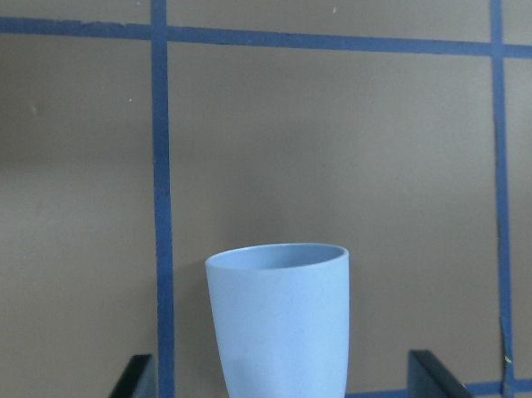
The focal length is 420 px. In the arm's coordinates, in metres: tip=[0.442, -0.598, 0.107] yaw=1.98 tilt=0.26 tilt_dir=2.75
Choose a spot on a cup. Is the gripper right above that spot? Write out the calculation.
Cup: at (280, 295)
Going straight down, the gripper lands at: (253, 333)
Error right in the image ≈ 0.011 m
Error up in the image ≈ 0.020 m
Image right, in the arm's axes = (cos(yaw), sin(yaw)) = (cos(1.98), sin(1.98)) = (-0.398, 0.917)
Image up, in the arm's axes = (-sin(yaw), cos(yaw)) = (-0.917, -0.398)
Move = error right × image right + error up × image up = 0.011 × (-0.398, 0.917) + 0.020 × (-0.917, -0.398) = (-0.023, 0.002) m
New position = tip + move = (0.442, -0.598) + (-0.023, 0.002) = (0.419, -0.596) m
Distance to move = √((-0.023)² + 0.002²) = 0.023 m
Lined up (within 0.02 m)? 0.023 ≥ 0.02, so no
